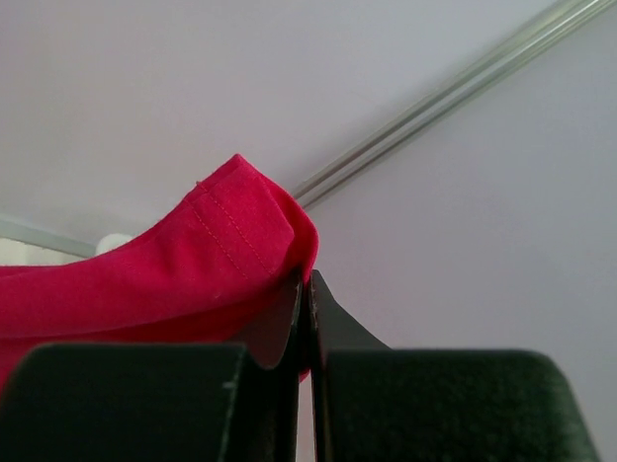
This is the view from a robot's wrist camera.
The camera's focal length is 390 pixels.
The distance separating the surface at x=347, y=174 and the surface at x=253, y=82 is roughly 8.4 in.
Between the surface at x=214, y=34 and the surface at x=134, y=207, the one more in the foreground is the surface at x=214, y=34.
The surface at x=370, y=23 and the surface at x=112, y=174 are 13.9 in apart.
Of the pair the surface at x=253, y=82 and the surface at x=347, y=174, the one farther out is the surface at x=347, y=174.
The camera sees the surface at x=543, y=41 at a depth of 19.1 in.
